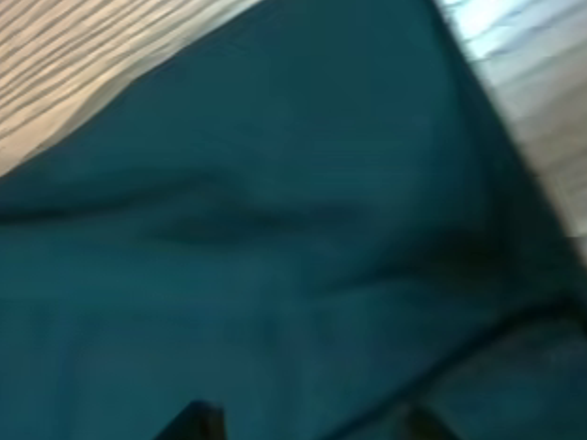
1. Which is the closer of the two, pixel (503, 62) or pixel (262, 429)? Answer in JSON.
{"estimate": "pixel (503, 62)"}
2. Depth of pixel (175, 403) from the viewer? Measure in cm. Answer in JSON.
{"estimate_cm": 27.5}
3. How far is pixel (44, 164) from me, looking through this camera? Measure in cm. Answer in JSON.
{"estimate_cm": 26.1}
